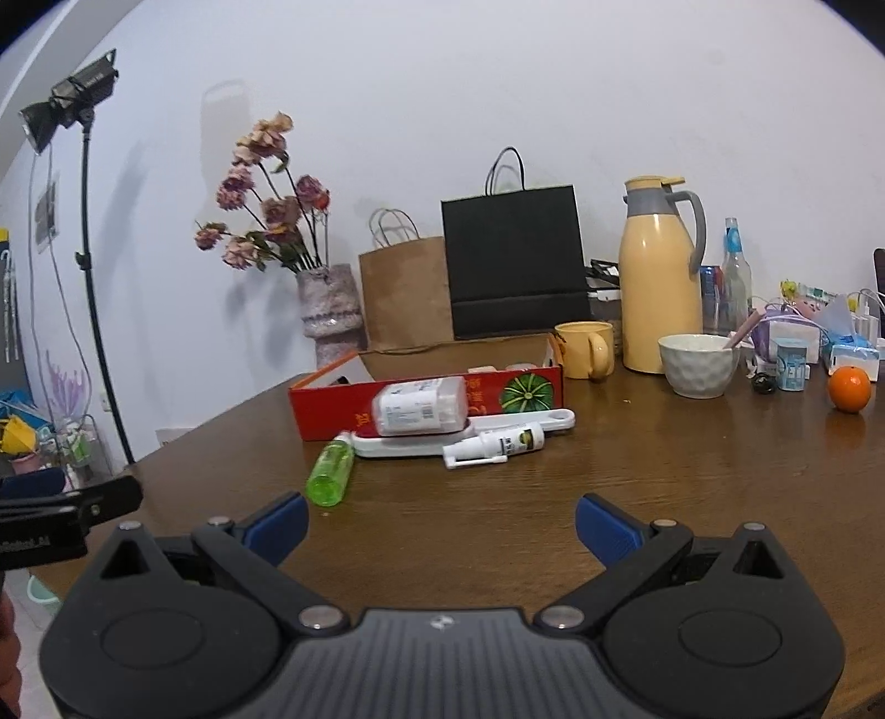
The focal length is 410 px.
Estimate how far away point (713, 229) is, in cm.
67.0
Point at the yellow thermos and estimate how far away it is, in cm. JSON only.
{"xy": [657, 282], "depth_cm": 53.2}
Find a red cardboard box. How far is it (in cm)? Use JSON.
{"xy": [331, 400], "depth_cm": 47.8}
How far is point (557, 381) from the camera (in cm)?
42.9
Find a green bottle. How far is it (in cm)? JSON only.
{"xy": [331, 469], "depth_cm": 34.9}
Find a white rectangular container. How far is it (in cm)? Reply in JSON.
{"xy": [420, 406], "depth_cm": 38.6}
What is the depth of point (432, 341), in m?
0.810
